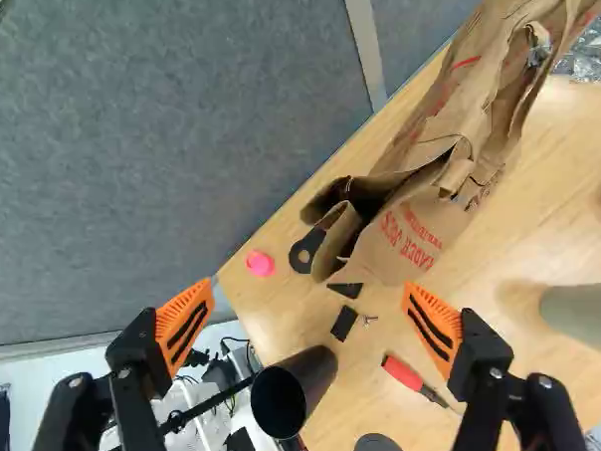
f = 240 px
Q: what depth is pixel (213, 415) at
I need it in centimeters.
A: 57.1
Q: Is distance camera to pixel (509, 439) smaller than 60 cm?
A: yes
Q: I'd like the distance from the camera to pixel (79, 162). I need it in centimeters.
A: 30.4
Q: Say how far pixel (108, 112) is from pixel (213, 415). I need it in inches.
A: 26.3
